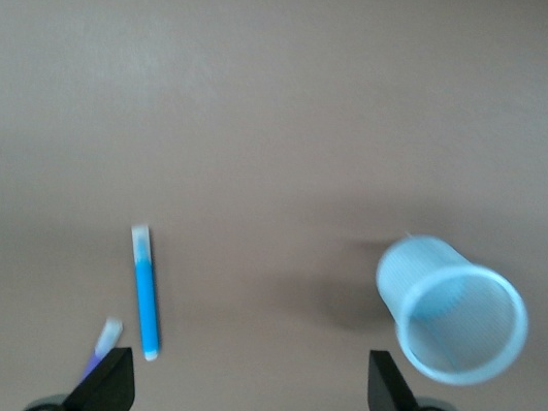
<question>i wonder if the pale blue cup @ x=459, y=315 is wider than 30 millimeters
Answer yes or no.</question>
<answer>yes</answer>
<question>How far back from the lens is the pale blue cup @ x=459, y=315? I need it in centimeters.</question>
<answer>35.8 centimeters</answer>
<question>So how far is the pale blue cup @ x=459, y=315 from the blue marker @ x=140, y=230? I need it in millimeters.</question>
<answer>304 millimeters</answer>
